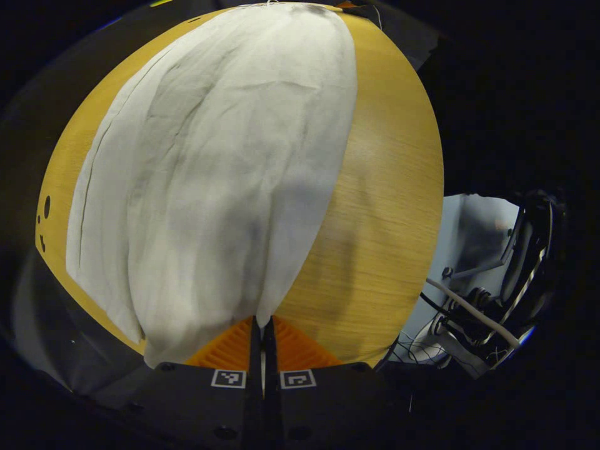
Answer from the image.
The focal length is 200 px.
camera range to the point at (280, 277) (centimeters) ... 13
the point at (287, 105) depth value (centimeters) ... 14
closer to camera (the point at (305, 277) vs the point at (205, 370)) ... point at (205, 370)
